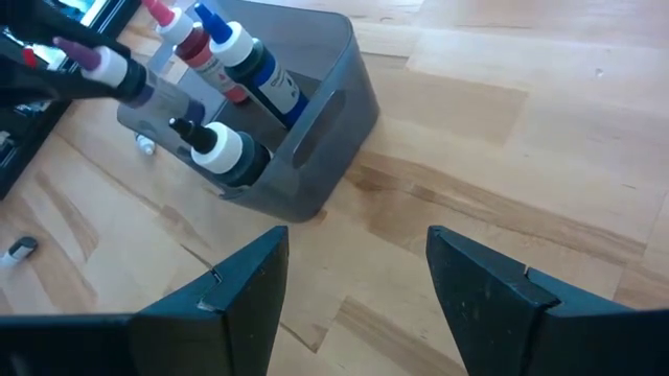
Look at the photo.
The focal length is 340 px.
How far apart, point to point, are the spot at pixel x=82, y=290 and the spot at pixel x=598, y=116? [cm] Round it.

They're about 47 cm apart.

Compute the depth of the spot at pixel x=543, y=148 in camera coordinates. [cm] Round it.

Looks like 21 cm.

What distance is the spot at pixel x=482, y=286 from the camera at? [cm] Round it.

Looks like 8 cm.

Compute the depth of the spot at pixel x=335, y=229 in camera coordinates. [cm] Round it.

About 25 cm from the camera.

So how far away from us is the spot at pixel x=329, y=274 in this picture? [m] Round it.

0.24 m from the camera.

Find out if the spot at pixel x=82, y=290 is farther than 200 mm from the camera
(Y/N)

Y.

